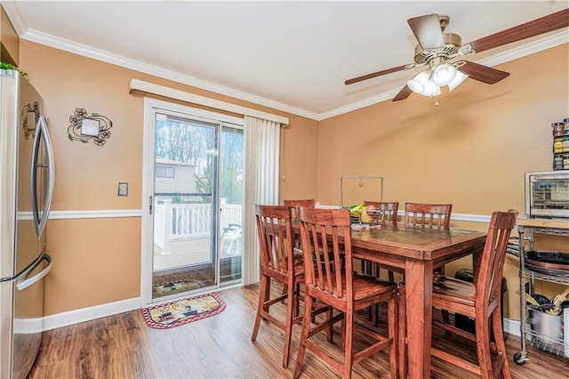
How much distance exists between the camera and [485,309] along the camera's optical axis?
56.4 inches

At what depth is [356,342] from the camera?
213cm

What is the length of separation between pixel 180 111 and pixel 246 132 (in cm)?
84

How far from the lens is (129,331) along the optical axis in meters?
2.23

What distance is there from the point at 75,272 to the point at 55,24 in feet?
6.90

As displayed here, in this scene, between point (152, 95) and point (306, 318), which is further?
point (152, 95)

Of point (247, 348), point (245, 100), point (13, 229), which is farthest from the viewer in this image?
point (245, 100)

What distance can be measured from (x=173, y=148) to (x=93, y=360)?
2021mm

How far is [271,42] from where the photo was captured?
7.50 feet

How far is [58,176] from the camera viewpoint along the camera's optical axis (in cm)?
231

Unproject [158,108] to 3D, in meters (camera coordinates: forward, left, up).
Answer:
(2.82, 1.36, 0.87)

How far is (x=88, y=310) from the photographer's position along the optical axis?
2408mm

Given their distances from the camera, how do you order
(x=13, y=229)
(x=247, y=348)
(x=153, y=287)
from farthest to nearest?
(x=153, y=287) → (x=247, y=348) → (x=13, y=229)

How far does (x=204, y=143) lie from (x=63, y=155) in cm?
133

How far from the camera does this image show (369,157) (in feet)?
11.8

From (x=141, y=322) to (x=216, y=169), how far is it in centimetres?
176

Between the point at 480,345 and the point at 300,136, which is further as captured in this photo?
the point at 300,136

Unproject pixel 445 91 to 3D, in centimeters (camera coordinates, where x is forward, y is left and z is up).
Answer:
(280, -174, 106)

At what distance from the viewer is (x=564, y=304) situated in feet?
6.25

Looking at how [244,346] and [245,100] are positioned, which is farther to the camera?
[245,100]

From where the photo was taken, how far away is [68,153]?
235 centimetres

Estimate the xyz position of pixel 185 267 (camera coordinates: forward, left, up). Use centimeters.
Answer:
(312, 119, -93)

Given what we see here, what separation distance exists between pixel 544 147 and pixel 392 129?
1.45 meters
